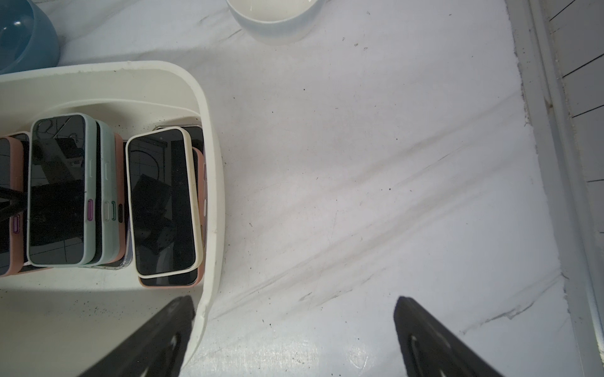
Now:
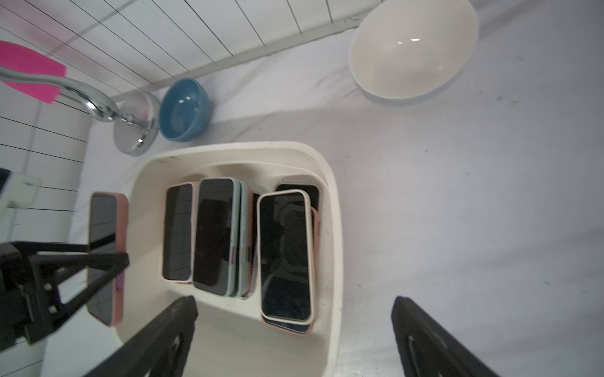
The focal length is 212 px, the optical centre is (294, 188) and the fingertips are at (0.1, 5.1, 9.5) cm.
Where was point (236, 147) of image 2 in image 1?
[82, 71]
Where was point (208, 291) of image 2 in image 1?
[57, 265]
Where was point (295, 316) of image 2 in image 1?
[178, 265]
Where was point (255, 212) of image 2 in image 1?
[125, 161]
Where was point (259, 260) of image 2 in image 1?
[132, 219]
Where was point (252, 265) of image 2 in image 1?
[126, 227]
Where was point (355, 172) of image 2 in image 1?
[241, 113]
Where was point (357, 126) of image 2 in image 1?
[243, 67]
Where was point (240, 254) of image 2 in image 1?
[102, 209]
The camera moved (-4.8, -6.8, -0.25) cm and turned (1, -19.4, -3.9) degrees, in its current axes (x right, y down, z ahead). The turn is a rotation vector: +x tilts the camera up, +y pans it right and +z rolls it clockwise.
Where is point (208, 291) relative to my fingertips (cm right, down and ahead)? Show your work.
Match in image 1: (57, 265)
Lens distortion: small
With the camera's turn undone = (57, 265) rotated by (-1, 19.4, 3.9) degrees = (174, 240)
Parallax in y = 240 - 291 = -51 px
Pixels from centre = 240 - 188 = 52 px
Depth = (focal length × move down - pixels from centre × move ahead) / parallax = (212 × (-6.8) - 52 × (-0.25)) / (-51) = (-1441.6 - (-13)) / (-51) = -1428.6 / (-51) = 28.0 cm
Right of the camera ≈ -11.4 cm
Down from the camera ≈ 12.7 cm
From the fingertips = (right, down, depth) - fingertips = (-11.4, 12.7, 28.0) - (0.1, 5.1, 9.5) = (-11.5, 7.6, 18.5) cm
Would closing now pinch that exact spot? no
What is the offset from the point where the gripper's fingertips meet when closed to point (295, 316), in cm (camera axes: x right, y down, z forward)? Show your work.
Match in image 1: (178, 265)
Lens distortion: small, but non-square pixels can throw off triangulation
Depth by eye ≈ 25.4 cm
Right of the camera ≈ 0.1 cm
Down from the camera ≈ 14.3 cm
From the fingertips = (right, down, depth) - fingertips = (0.1, 14.3, 25.4) - (0.1, 5.1, 9.5) = (0.0, 9.2, 15.9) cm
Would closing now pinch that exact spot? no
